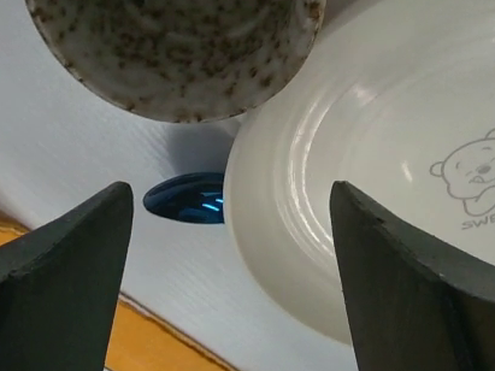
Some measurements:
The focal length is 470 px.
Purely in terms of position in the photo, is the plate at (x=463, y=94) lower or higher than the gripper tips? The plate at (x=463, y=94) is higher in the photo.
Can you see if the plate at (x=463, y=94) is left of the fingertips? no
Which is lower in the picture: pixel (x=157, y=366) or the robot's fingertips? Pixel (x=157, y=366) is lower in the picture.
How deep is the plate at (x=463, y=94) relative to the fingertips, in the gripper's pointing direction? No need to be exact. Roughly 3cm ahead of the tips.
